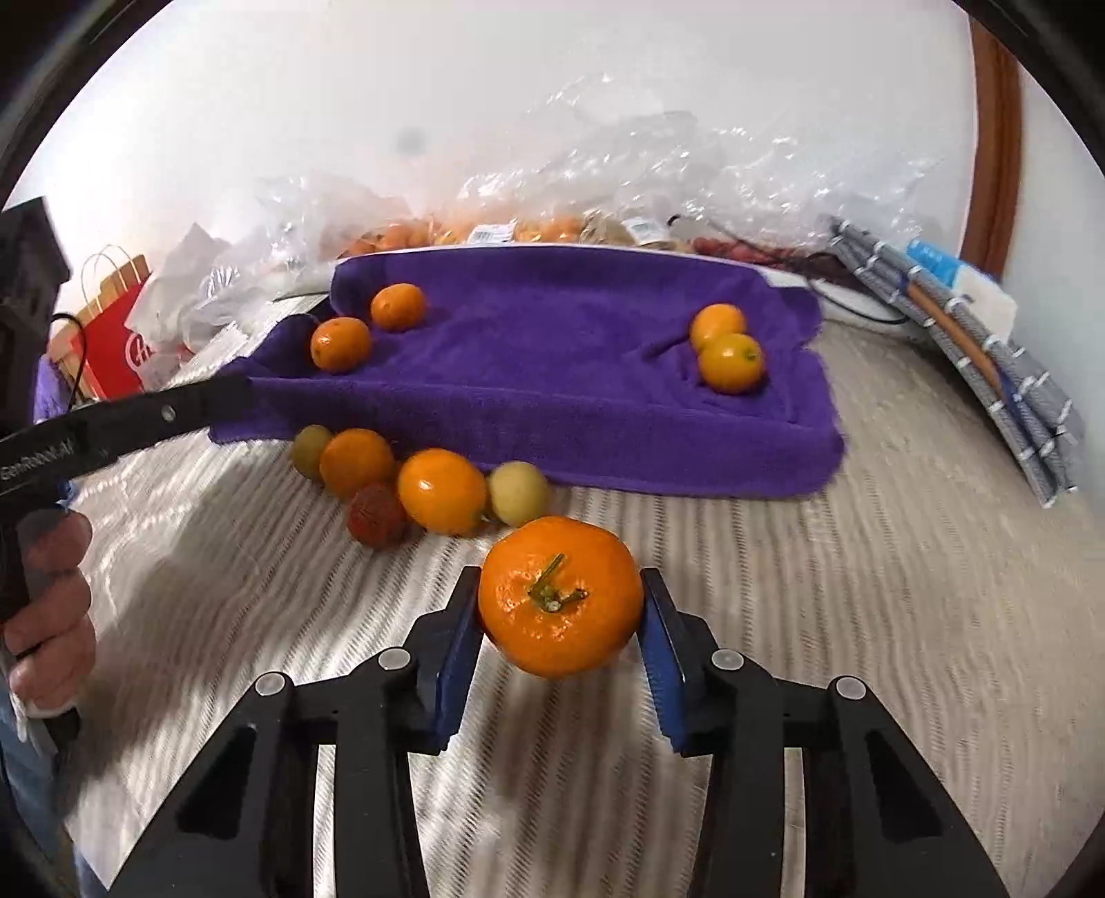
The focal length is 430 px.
- How wide is the large orange mandarin at (561,593) from the gripper's point of view?
- Approximately 1.6 in.
